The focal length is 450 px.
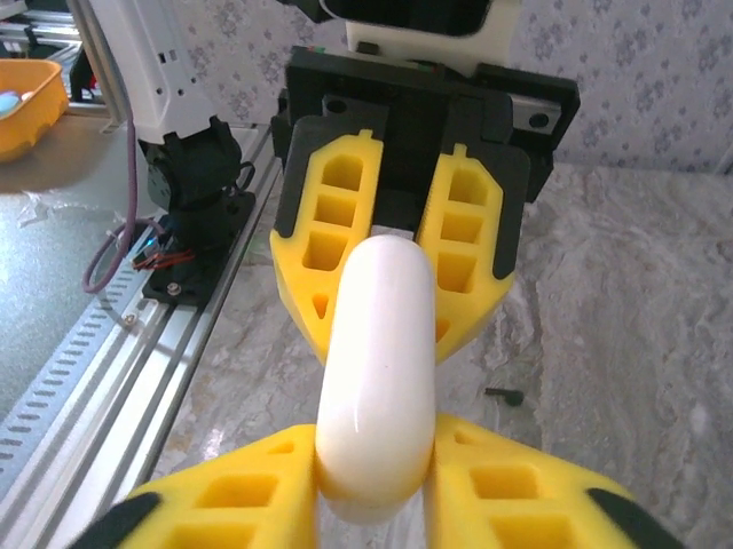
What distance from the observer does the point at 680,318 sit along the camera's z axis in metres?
0.472

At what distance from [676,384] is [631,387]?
44 millimetres

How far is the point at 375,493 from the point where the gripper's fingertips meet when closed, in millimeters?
19

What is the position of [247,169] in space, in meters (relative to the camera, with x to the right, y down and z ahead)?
(-0.172, -0.151, 0.640)

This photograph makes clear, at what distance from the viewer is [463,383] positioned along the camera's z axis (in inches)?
15.96

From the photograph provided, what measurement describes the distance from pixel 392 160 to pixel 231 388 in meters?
0.303

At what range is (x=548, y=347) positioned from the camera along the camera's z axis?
43.9cm

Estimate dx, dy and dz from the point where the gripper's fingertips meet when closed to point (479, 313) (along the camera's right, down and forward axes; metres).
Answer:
(0.028, -0.025, 0.023)

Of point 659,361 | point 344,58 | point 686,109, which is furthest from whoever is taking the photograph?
point 686,109

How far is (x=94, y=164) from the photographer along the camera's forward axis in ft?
2.126

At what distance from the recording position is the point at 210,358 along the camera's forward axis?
16.40 inches

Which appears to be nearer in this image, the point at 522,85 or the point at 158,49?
the point at 522,85

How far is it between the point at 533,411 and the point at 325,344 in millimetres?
331

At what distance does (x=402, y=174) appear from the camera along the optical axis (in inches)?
6.49

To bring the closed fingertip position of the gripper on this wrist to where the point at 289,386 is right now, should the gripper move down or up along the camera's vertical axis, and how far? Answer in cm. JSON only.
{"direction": "down", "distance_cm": 6.4}

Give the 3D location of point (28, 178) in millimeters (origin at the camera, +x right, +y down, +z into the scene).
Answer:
(-475, -134, 618)

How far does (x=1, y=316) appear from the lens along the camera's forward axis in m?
0.444

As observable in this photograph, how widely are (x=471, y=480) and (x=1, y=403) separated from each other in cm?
45.8

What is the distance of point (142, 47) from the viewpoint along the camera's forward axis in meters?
0.355

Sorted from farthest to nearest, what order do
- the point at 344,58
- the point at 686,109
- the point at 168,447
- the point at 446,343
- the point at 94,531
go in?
the point at 686,109 > the point at 168,447 > the point at 344,58 > the point at 446,343 > the point at 94,531

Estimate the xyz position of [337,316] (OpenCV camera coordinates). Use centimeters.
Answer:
(-0.6, 0.9, 9.3)

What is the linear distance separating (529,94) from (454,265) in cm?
6.8

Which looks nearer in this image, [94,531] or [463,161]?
[94,531]

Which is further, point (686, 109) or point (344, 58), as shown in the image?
point (686, 109)

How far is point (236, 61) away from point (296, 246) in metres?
0.684

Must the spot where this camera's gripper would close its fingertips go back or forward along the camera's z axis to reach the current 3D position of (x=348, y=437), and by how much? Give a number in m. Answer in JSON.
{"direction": "back", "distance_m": 0.019}

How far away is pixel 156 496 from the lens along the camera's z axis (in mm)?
63
